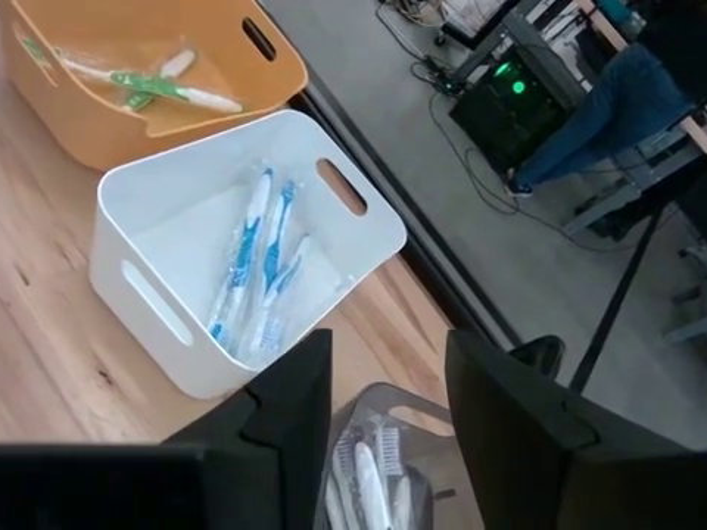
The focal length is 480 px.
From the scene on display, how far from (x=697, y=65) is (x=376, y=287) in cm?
240.3

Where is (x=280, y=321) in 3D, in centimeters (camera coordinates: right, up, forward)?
(-4.6, -3.5, 29.9)

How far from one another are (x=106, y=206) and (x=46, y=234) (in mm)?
65

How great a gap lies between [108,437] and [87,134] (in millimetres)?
188

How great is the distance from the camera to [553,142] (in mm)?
2630

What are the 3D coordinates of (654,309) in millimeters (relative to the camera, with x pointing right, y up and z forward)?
(2023, -302, 3229)

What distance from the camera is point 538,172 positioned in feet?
8.964

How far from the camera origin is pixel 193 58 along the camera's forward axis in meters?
0.445

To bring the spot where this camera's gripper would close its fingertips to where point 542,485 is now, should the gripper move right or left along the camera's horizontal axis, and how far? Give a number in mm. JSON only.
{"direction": "right", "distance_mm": 17}

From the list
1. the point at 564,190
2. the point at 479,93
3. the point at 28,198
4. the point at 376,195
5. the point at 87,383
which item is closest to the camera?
the point at 87,383

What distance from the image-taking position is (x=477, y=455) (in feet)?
0.284

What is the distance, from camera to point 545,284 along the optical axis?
2542 mm

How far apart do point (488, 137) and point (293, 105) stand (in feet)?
8.486

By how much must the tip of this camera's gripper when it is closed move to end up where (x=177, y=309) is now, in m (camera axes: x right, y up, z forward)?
(-0.098, -0.004, 0.133)

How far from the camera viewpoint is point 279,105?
406mm

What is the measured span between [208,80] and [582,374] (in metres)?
2.334

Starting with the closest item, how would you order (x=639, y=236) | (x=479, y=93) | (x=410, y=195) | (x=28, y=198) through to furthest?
(x=28, y=198) → (x=410, y=195) → (x=479, y=93) → (x=639, y=236)

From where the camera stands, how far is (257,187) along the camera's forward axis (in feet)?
1.249

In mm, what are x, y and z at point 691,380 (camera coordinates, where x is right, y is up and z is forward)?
(2107, -721, 2994)

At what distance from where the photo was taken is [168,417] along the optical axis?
0.284 metres

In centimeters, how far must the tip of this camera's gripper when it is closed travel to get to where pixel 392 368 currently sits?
31.0

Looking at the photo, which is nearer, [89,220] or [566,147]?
[89,220]

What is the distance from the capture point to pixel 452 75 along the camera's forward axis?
3.043 m

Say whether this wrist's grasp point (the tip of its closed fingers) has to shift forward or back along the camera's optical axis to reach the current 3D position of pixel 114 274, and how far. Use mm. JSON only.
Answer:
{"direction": "forward", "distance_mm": 153}

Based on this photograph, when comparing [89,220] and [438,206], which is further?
[438,206]

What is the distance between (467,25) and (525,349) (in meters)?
3.343

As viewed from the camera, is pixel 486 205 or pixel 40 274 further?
pixel 486 205
